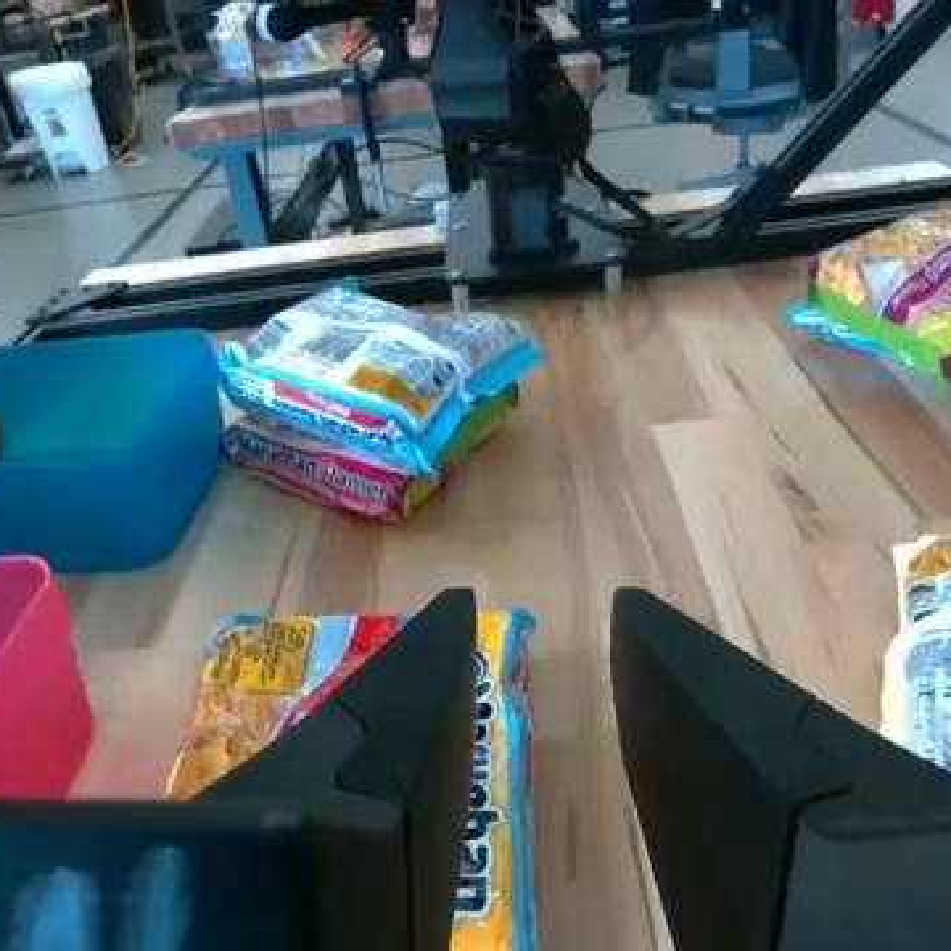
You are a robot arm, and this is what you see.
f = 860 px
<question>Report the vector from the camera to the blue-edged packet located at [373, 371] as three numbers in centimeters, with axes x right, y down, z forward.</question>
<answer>(-4.6, -5.0, 38.6)</answer>
